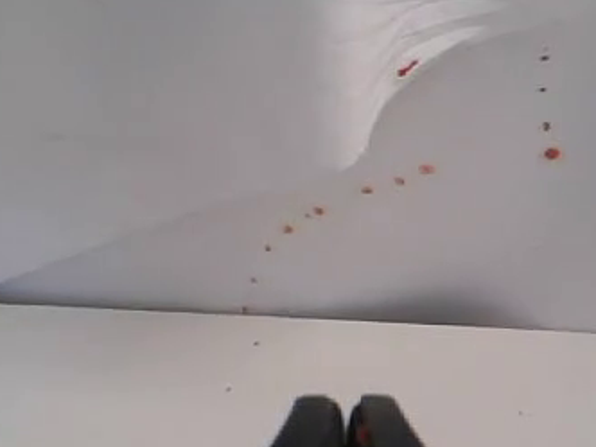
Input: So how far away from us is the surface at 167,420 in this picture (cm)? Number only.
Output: 60.3
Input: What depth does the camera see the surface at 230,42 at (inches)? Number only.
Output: 21.3
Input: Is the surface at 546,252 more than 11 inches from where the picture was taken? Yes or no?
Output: yes
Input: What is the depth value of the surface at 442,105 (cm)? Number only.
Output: 57.1
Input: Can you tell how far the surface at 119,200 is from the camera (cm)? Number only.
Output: 66.4
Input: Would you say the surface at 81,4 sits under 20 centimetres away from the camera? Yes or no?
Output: no
